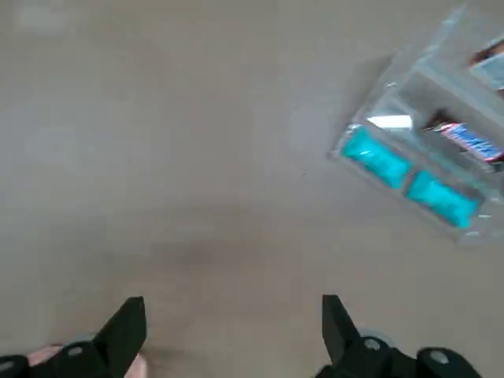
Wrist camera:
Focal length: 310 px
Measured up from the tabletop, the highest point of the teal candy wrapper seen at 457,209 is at 43 mm.
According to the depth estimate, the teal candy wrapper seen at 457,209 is 549 mm from the camera.
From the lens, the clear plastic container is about 433 mm away.
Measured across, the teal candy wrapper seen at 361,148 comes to 52 mm.
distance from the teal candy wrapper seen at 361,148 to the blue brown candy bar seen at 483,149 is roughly 182 mm
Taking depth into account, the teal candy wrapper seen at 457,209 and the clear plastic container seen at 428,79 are 256 mm apart.
